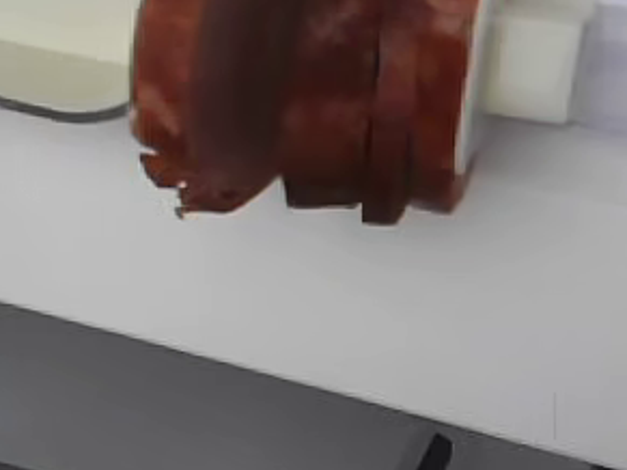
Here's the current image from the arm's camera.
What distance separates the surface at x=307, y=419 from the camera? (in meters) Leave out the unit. 0.580
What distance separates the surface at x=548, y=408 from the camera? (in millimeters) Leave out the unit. 260
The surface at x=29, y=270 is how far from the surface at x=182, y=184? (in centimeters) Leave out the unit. 9.8
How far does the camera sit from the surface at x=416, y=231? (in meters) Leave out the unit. 0.257
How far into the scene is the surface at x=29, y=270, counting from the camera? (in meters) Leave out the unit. 0.288
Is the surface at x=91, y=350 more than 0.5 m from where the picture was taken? yes
